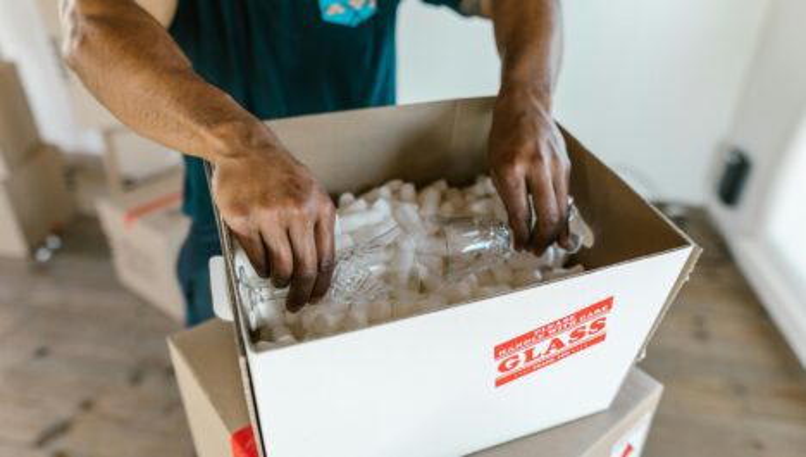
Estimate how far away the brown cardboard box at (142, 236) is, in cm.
161.9
